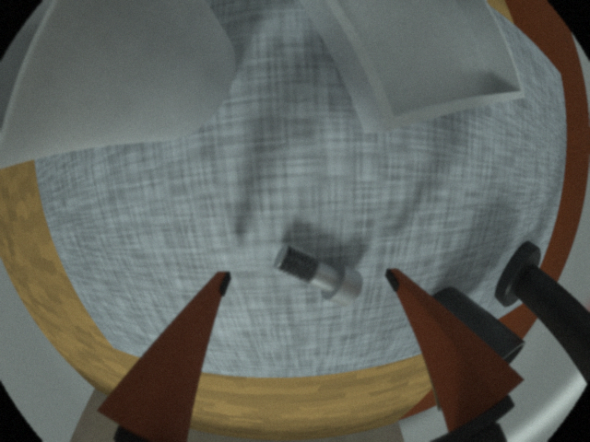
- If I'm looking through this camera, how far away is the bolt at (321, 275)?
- 11.3 cm
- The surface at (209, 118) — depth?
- 9.8 cm
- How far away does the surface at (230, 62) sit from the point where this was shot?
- 7.8 cm
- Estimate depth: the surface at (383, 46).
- 8.2 cm
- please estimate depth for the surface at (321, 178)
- 11.3 cm
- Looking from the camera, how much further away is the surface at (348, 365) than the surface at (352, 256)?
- 5.1 cm
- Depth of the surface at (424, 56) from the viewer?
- 8.2 cm
